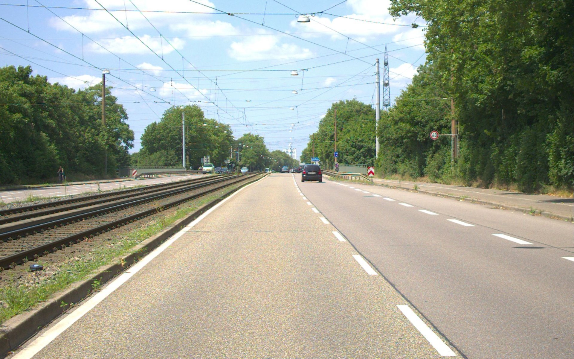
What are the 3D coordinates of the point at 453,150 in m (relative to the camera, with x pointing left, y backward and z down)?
(-11.97, -72.71, -1.78)

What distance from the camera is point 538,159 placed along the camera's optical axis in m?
47.4

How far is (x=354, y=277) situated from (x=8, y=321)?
20.8ft

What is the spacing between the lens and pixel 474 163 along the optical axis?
63729 millimetres

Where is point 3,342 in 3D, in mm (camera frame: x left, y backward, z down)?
(2161, -7849, 1265)

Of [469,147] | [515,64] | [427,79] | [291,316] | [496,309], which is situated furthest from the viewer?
[427,79]

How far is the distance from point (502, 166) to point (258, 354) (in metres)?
49.4

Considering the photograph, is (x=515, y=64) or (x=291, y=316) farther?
(x=515, y=64)

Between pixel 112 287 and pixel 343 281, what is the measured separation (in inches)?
116

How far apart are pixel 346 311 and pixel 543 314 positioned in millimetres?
2019

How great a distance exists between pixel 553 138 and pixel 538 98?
3864mm

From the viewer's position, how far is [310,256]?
16.5 meters

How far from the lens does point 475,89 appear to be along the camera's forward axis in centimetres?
5444

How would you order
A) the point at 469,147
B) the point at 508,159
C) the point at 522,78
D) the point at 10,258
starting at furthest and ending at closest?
the point at 469,147 → the point at 508,159 → the point at 522,78 → the point at 10,258

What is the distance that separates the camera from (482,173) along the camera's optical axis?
62063 millimetres

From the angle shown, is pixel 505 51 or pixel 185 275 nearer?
pixel 185 275

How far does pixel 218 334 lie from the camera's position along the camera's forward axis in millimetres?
9125

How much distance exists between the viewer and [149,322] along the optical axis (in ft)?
32.1

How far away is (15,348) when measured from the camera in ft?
26.7

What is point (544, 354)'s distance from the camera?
824 centimetres

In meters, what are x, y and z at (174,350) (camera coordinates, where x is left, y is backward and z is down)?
(0.91, -8.40, 1.42)

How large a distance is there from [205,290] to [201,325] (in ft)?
7.83

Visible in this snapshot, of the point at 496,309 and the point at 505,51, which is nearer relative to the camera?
the point at 496,309
